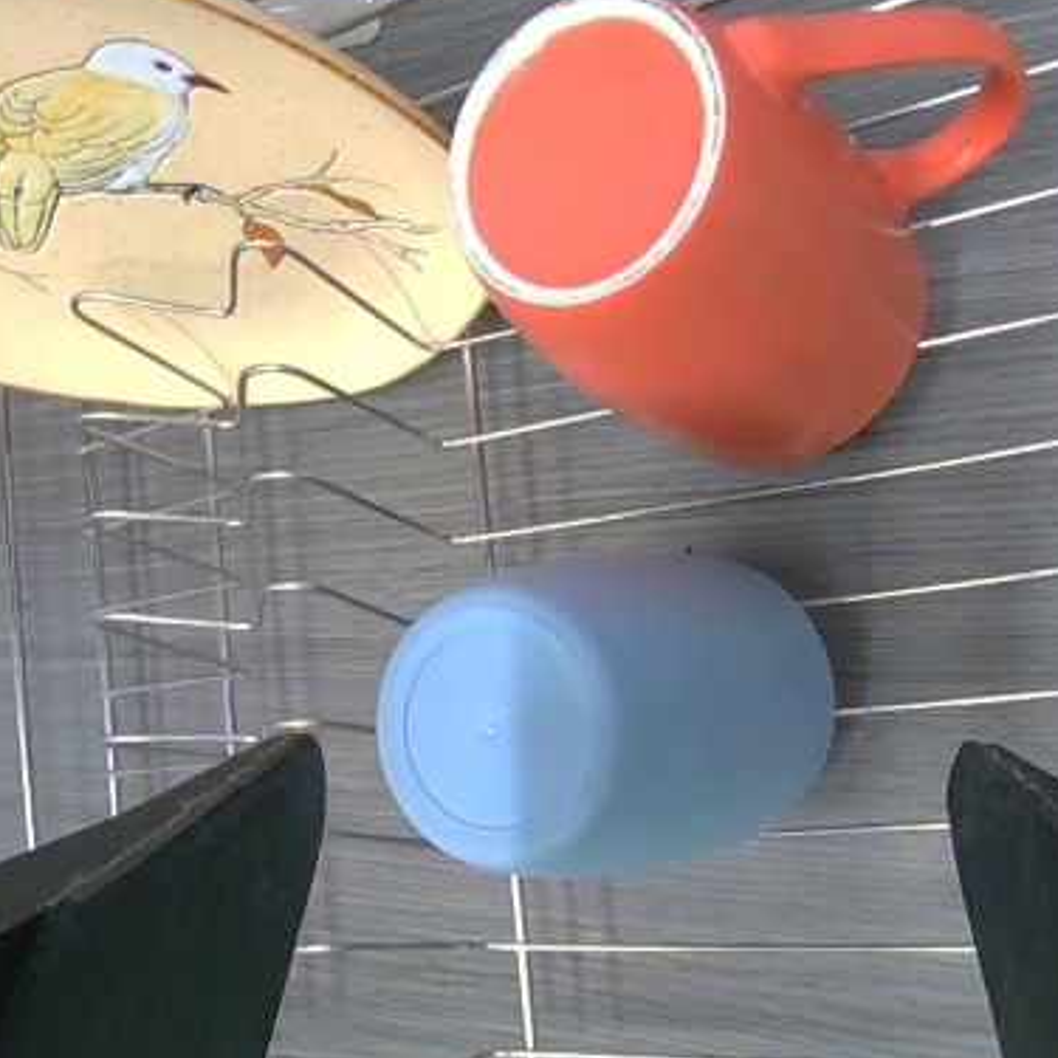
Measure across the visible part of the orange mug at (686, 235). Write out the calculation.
Real size ≈ 7.8 cm
Edge pixels: (612, 406), (781, 18)
Size in the image = √((781 - 612)² + (406 - 18)²) = 423 px
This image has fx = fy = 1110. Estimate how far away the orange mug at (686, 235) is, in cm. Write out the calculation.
Depth = focal length · real size / size in the image = 1110 · 7.8 / 423 = 20.5 cm
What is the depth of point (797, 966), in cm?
31.2
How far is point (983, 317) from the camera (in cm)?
29.1
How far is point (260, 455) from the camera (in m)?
0.395
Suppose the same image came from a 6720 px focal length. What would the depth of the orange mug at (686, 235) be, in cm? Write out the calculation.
Depth = focal length · real size / size in the image = 6720 · 7.8 / 423 = 123.9 cm
